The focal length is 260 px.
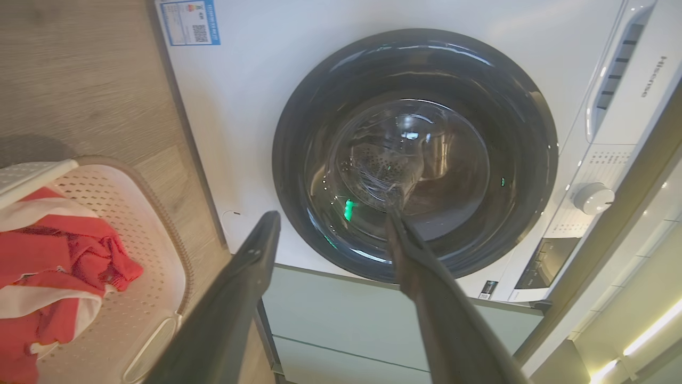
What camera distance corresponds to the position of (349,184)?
1.744ft

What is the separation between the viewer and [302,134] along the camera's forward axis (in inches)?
17.68

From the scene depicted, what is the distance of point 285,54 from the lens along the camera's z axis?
41.7 cm

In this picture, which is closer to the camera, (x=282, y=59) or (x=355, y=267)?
(x=282, y=59)

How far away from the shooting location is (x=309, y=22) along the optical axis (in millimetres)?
385

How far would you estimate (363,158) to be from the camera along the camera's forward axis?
50.5cm

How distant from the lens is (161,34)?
47.5 centimetres

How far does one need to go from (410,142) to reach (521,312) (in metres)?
0.517

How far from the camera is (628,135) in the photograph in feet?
1.217

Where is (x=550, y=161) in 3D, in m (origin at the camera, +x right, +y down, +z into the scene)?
(0.312, -0.033, 0.379)

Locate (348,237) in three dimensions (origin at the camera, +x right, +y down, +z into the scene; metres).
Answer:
(0.019, 0.113, 0.558)

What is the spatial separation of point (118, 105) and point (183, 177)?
19.4 cm

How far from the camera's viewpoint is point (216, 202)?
2.112 ft

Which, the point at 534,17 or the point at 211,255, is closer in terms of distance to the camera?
the point at 534,17

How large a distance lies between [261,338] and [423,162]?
978mm

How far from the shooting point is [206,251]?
687mm

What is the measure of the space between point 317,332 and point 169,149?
2.391 feet

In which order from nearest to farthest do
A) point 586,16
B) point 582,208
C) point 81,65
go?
point 586,16
point 81,65
point 582,208

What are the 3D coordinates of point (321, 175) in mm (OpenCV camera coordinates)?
(-36, -16, 506)

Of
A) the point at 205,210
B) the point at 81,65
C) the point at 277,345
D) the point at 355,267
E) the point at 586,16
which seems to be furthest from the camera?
the point at 277,345

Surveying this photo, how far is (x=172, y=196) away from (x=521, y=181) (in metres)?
0.665
